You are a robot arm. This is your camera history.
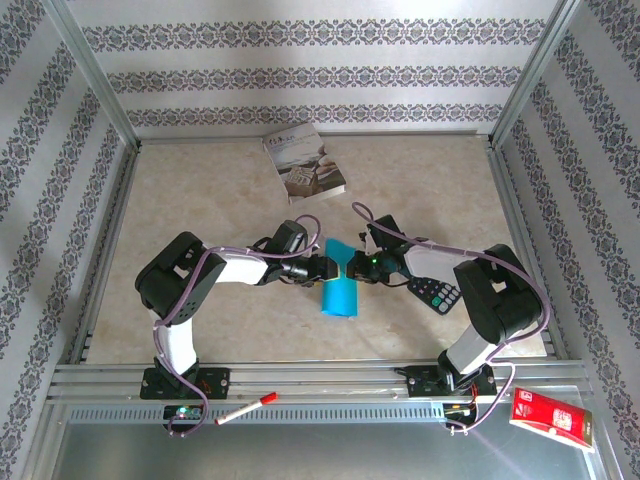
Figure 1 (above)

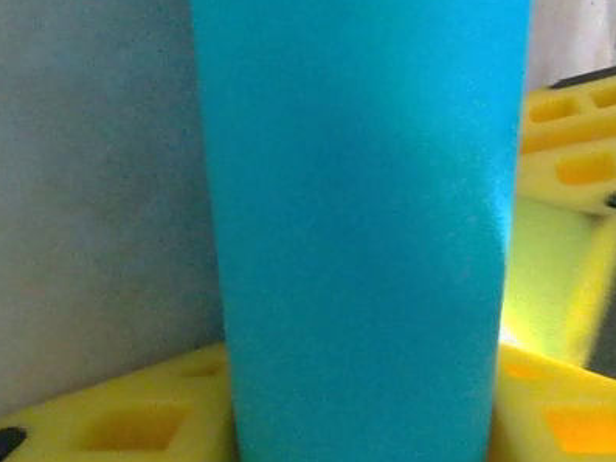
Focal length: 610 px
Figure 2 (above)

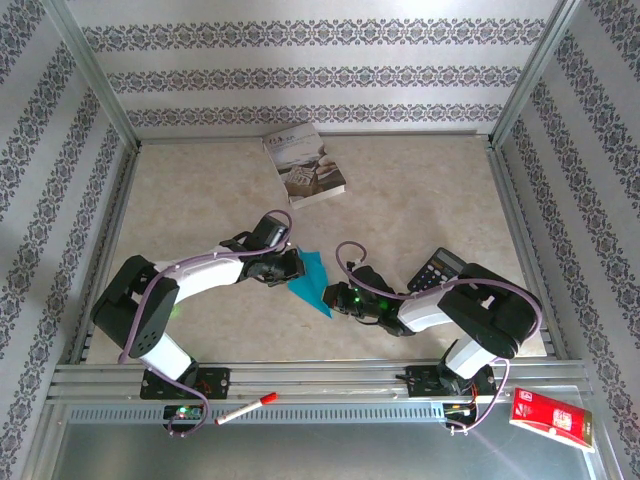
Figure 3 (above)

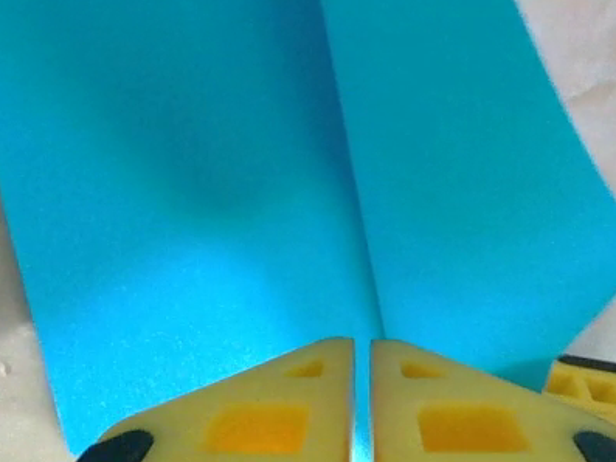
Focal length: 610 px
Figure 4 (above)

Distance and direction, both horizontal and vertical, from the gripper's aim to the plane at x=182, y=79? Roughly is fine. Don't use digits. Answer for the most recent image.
Left: three centimetres; up: four centimetres
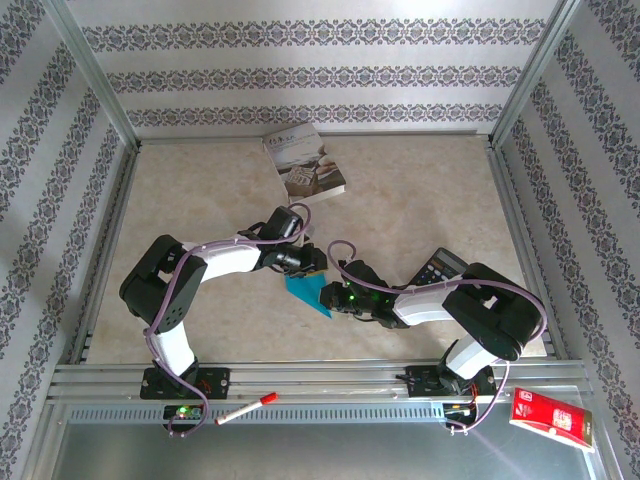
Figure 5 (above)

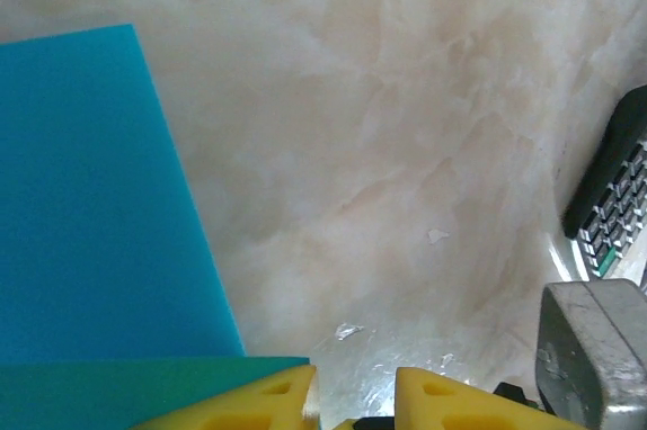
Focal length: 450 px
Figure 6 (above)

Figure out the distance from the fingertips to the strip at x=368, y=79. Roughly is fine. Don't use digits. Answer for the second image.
Six centimetres
